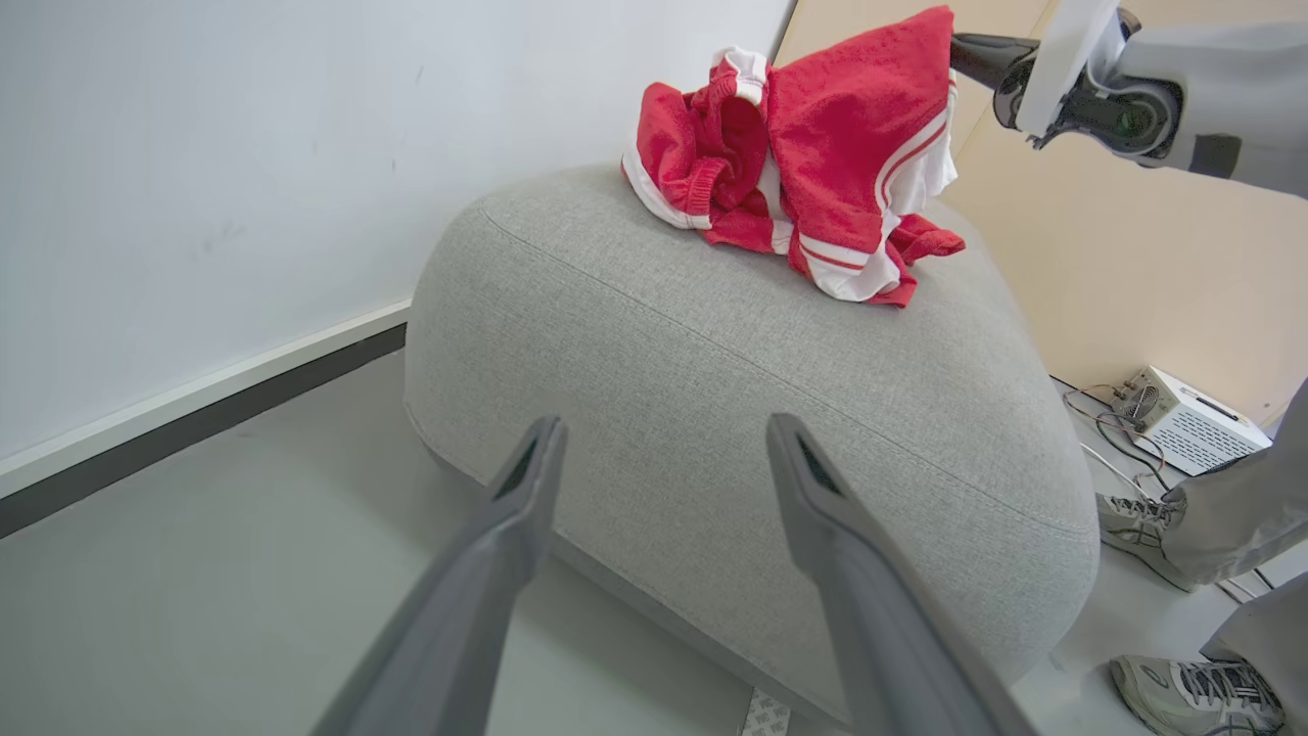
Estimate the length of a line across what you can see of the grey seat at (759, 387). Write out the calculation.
Real span ≈ 51.2 cm
Edges: (474, 202), (1085, 600)
Span in the image = √((1085 − 474)² + (600 − 202)²) = 729 px
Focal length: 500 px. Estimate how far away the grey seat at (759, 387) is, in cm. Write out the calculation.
Depth = focal length × real span ÷ span in the image = 500 × 51.2 ÷ 729 = 35.1 cm
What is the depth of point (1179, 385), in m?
1.29
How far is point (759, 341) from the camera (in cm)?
33.7
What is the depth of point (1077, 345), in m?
1.40
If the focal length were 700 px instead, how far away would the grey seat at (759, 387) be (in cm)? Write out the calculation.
Depth = focal length × real span ÷ span in the image = 700 × 51.2 ÷ 729 = 49.2 cm
